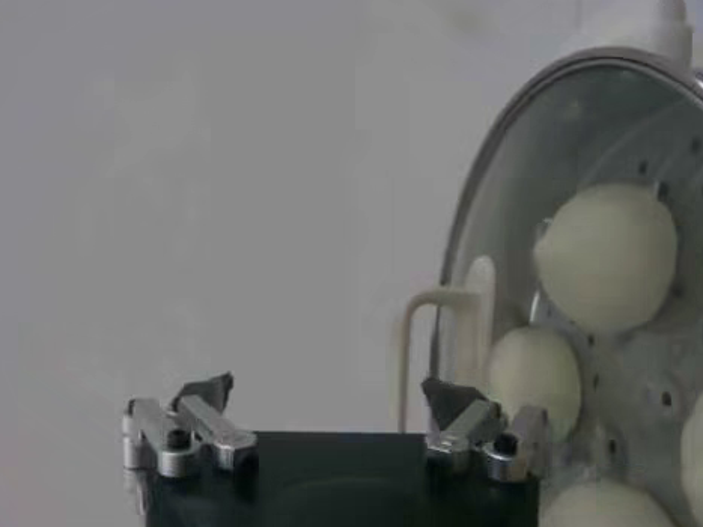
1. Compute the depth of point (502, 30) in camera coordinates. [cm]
60.0 cm
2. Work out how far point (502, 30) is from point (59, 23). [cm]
51.9 cm
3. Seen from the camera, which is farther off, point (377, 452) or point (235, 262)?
point (235, 262)
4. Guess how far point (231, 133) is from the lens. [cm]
56.7 cm
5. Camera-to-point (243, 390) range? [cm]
57.3 cm
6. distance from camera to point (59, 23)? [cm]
54.4 cm
